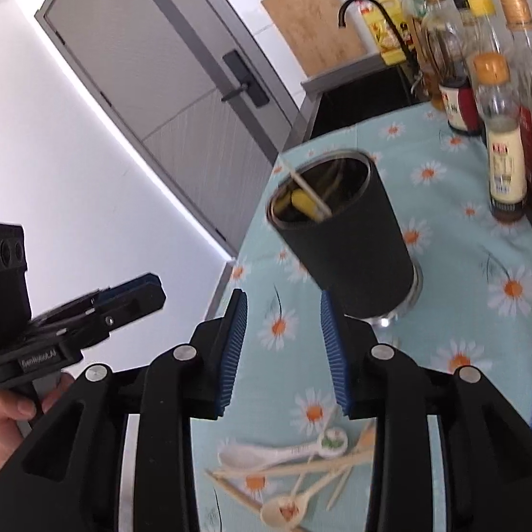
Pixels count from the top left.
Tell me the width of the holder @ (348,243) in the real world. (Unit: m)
About 0.094 m.
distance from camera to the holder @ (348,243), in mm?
About 229 mm.
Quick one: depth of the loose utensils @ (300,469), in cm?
About 20.1 cm.
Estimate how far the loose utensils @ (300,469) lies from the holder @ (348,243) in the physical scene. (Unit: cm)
About 21.3 cm.
